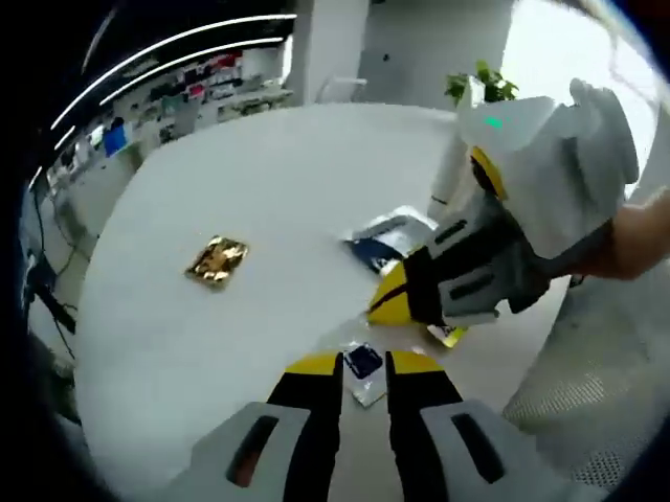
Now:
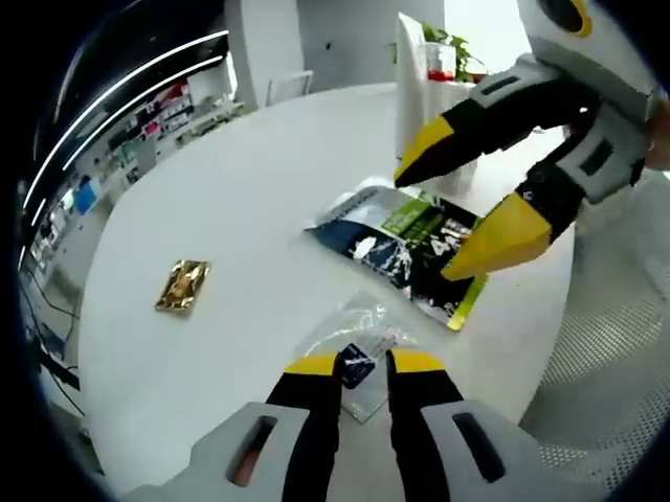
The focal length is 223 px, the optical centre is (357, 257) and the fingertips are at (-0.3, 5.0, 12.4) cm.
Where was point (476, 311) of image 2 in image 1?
[468, 335]
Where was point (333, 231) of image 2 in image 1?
[366, 247]
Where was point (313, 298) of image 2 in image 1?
[339, 301]
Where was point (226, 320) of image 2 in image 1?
[258, 302]
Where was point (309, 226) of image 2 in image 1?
[346, 238]
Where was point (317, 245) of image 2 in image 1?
[350, 256]
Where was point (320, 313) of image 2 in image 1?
[340, 316]
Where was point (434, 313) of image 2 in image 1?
[435, 331]
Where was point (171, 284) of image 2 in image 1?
[205, 256]
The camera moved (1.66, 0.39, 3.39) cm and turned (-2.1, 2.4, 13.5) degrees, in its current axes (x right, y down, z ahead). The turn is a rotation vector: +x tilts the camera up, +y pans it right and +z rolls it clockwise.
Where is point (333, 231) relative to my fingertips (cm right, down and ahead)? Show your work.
Match in image 1: (366, 247)
Lens distortion: small
Corrected for the turn = (366, 247) rotated by (2.1, -2.4, -13.5) degrees = (353, 238)
Disparity in x = 353 - 333 = 20 px
Pixels from centre = 353 - 357 = -4 px
Depth = (focal length * move right - pixels from centre * move ahead) / disparity = (223 * 1.66 - (-4) * 3.39) / 20 = (370.18 - (-13.56)) / 20 = 383.74 / 20 = 19.2 cm
Right of the camera = (x - centre x) * depth / focal length = (333 - 357) * 19.2 / 223 = -2.1 cm
Down from the camera = (y - centre y) * depth / focal length = (231 - 257) * 19.2 / 223 = -2.2 cm
From the fingertips = (right, down, depth) - fingertips = (-2.1, -2.2, 19.2) - (-0.3, 5.0, 12.4) = (-1.8, -7.2, 6.8) cm
Between the fingers? no
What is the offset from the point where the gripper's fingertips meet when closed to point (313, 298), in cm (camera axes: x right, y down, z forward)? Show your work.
Match in image 1: (339, 301)
Lens distortion: too large to triangulate
Depth ≈ 15.3 cm
Right of the camera = (x - centre x) * depth / focal length = (313 - 357) * 15.3 / 223 = -3.0 cm
Down from the camera = (y - centre y) * depth / focal length = (298 - 257) * 15.3 / 223 = 2.8 cm
From the fingertips = (right, down, depth) - fingertips = (-3.0, 2.8, 15.3) - (-0.3, 5.0, 12.4) = (-2.7, -2.2, 2.9) cm
Between the fingers? no
